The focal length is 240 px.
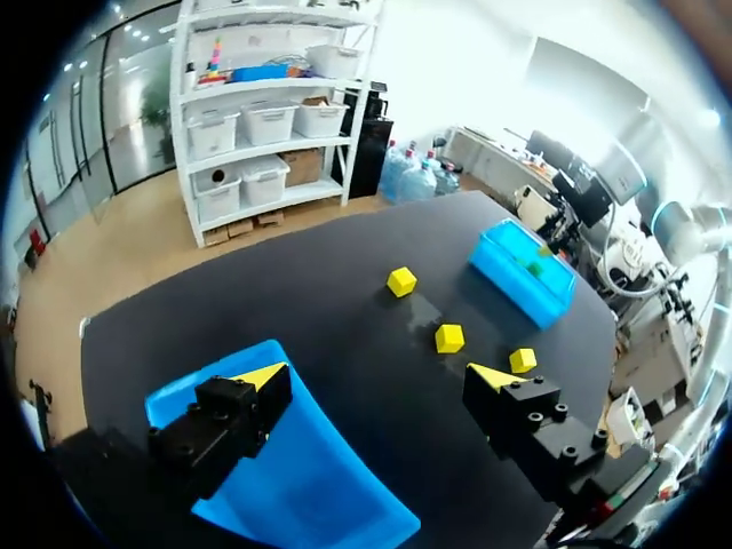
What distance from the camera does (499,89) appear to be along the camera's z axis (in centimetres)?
234.8

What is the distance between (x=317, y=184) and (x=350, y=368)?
5.435 feet

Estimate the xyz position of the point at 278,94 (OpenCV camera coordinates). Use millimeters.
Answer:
(-687, -1290, 1206)

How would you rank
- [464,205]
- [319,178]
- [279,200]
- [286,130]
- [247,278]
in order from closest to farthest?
[247,278]
[464,205]
[286,130]
[279,200]
[319,178]

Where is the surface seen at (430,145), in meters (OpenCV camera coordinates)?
(0.677, -1.688, 2.661)

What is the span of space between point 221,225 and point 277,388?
5.315 feet

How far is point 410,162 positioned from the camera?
1.717 metres

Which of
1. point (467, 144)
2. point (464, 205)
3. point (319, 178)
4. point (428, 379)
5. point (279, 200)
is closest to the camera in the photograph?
point (428, 379)

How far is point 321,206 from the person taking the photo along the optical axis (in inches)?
69.10

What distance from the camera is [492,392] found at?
77 millimetres

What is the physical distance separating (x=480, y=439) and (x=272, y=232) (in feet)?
5.211

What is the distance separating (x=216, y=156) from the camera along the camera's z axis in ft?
3.140

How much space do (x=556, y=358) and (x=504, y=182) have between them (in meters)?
3.096

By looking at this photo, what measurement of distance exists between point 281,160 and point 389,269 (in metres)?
1.375

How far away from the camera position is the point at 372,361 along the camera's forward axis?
0.296 m

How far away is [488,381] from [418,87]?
2882mm

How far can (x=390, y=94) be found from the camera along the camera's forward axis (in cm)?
191.8

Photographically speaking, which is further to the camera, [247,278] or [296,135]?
[296,135]

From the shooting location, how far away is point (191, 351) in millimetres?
238

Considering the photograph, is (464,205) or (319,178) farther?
(319,178)

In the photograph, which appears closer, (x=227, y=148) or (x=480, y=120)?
(x=227, y=148)

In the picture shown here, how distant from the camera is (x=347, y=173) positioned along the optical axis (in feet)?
5.203

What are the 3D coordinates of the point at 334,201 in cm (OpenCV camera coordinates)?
(-33.8, -61.7, 183.1)
